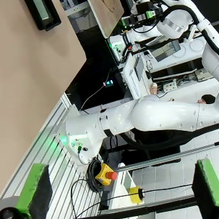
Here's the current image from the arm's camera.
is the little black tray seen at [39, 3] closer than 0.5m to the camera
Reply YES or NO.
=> NO
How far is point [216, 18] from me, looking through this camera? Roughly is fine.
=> around 4.46m
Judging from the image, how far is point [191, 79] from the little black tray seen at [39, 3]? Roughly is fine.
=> around 4.63m
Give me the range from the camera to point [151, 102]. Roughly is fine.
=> around 0.96m
